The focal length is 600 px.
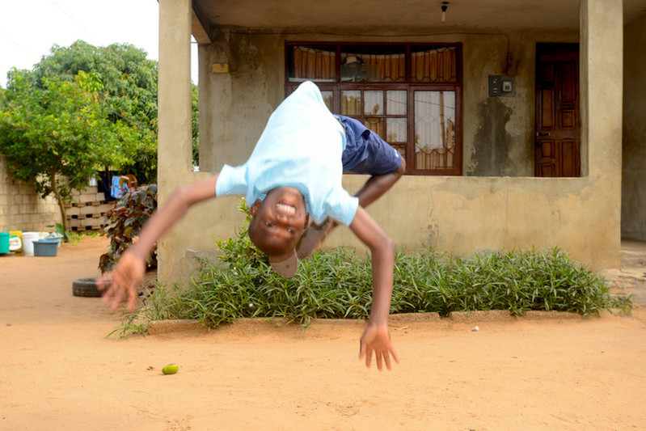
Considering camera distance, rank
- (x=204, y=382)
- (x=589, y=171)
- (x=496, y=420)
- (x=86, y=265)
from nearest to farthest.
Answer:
1. (x=496, y=420)
2. (x=204, y=382)
3. (x=589, y=171)
4. (x=86, y=265)

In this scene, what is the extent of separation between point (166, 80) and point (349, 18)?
316 cm

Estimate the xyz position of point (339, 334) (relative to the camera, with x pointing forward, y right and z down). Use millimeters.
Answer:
(5301, 151, 1059)

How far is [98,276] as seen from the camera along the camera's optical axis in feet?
28.9

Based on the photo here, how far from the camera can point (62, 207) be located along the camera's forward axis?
13.7 meters

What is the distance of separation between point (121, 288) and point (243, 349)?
2764 mm

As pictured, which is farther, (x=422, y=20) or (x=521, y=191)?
(x=422, y=20)

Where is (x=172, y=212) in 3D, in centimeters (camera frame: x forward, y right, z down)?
(237, -60, -1)

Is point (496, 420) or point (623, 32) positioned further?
point (623, 32)

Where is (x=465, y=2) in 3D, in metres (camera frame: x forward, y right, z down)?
(7.64, 1.83, -2.73)

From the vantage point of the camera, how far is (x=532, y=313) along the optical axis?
18.6 feet

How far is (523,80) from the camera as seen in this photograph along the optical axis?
28.7ft

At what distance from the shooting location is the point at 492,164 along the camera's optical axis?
879cm

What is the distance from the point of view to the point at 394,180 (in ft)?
11.8

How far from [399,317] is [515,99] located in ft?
15.4

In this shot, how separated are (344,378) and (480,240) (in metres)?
2.97

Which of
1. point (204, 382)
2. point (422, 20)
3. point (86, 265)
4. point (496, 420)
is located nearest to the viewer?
point (496, 420)

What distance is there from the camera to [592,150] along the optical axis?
6.36 m

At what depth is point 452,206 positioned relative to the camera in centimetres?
643

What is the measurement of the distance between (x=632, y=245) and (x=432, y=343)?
3.64 m

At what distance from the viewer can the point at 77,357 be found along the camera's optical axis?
4711 mm

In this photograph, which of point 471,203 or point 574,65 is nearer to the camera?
point 471,203

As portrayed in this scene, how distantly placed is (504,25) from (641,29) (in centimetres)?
179
